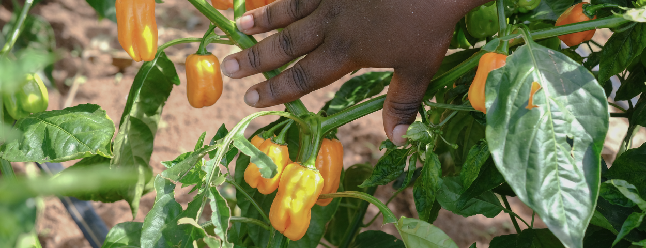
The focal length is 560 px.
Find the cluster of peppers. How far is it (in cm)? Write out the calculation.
Position in the image: (296, 181)
Endpoints: (291, 238), (292, 122)
Size in the image = √((292 − 291)² + (238 − 122)²) = 116 px
True size ≈ 7.9 cm
Depth = focal length × true size / size in the image = 560 × 7.9 / 116 = 38.1 cm
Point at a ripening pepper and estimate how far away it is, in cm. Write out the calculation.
Position in the image: (295, 200)
Endpoints: (285, 235), (305, 167)
Size in the image = √((305 − 285)² + (235 − 167)²) = 71 px
True size ≈ 4.8 cm
Depth = focal length × true size / size in the image = 560 × 4.8 / 71 = 37.9 cm
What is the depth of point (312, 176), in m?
0.371
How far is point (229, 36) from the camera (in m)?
0.425
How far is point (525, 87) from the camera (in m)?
0.299
